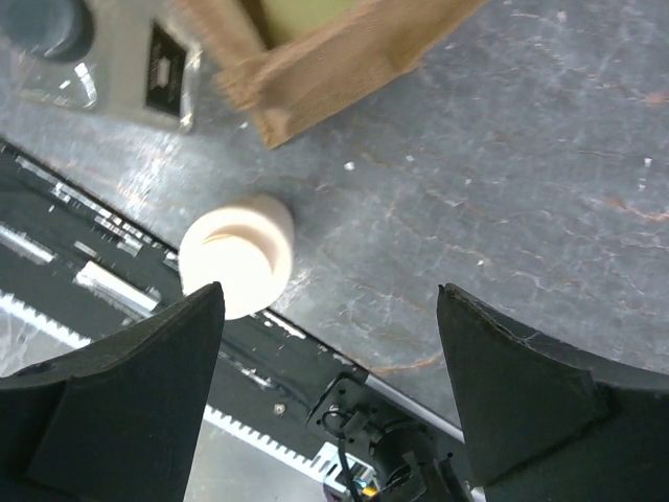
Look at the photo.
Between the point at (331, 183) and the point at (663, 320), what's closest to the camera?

the point at (331, 183)

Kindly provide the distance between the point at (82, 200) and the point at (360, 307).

roughly 26.7 cm

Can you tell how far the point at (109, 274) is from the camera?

roughly 36.6 cm

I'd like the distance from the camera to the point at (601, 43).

roughly 36.0 cm

